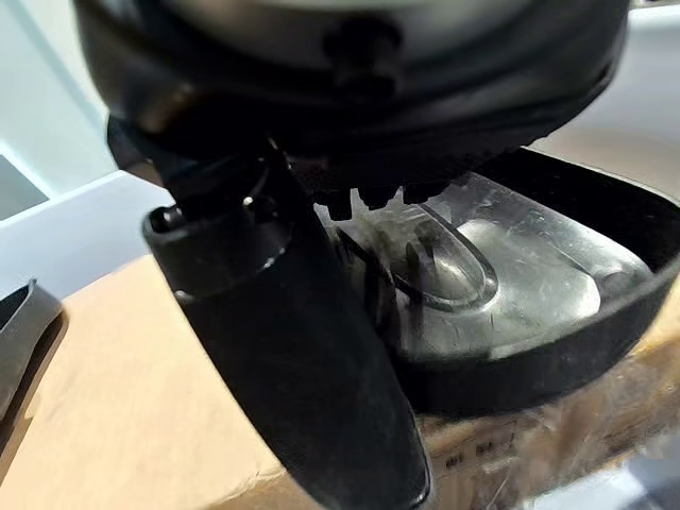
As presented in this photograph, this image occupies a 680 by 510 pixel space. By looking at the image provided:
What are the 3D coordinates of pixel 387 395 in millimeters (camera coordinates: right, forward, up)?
(10, 68, -28)

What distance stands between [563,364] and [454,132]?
0.08 metres

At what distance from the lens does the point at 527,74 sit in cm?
4.8

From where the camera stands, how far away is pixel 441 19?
0.133ft

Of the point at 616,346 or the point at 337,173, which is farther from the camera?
the point at 616,346

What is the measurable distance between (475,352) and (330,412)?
60 millimetres

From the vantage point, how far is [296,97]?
4.7 centimetres

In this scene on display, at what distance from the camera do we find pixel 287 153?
2.27 inches

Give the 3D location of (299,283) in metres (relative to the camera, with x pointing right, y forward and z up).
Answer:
(-0.007, 0.055, -0.003)

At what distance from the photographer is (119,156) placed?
2.25 inches

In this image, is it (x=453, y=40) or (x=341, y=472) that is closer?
(x=453, y=40)

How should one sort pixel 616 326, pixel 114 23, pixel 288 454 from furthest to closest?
pixel 616 326 > pixel 288 454 > pixel 114 23

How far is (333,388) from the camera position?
61 millimetres

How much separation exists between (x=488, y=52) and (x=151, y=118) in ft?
0.16

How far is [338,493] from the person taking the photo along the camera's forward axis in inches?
2.78

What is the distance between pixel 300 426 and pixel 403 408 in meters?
0.02

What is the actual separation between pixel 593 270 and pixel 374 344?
0.11 meters

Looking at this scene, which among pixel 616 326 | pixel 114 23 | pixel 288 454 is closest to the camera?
pixel 114 23

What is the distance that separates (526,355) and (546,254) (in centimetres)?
6.1

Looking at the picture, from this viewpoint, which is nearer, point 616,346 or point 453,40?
point 453,40

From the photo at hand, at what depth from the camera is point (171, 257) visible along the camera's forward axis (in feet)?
0.16

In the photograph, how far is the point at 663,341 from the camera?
9.7cm

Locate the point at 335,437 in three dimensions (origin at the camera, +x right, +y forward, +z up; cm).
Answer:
(-0.1, 6.5, -3.5)
